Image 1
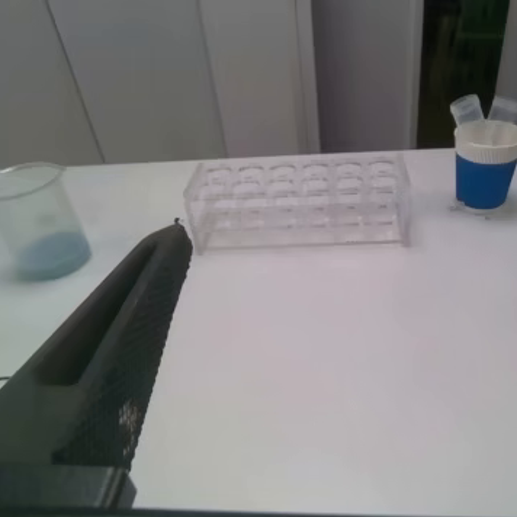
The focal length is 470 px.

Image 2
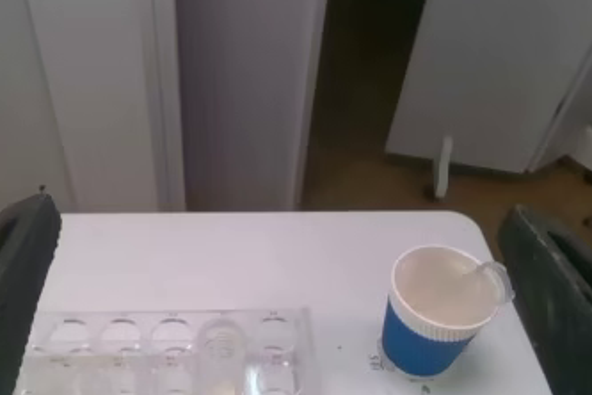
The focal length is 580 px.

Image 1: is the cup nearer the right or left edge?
left
